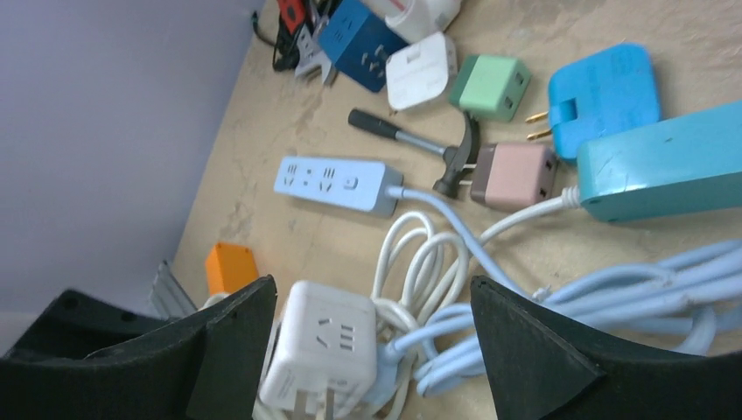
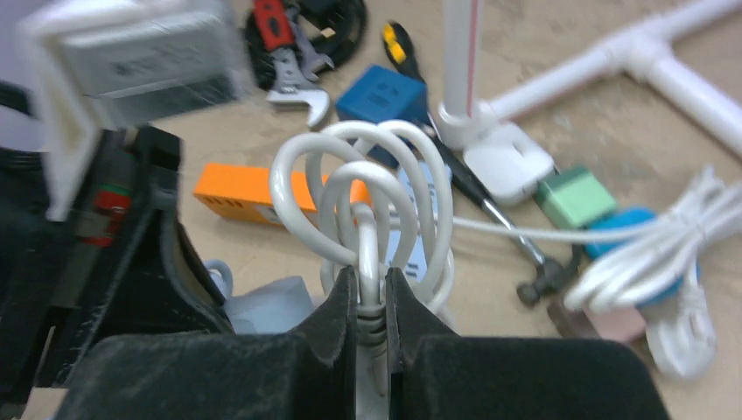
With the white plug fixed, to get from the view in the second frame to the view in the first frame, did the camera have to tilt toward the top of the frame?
no
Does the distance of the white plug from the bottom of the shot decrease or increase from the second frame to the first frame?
increase
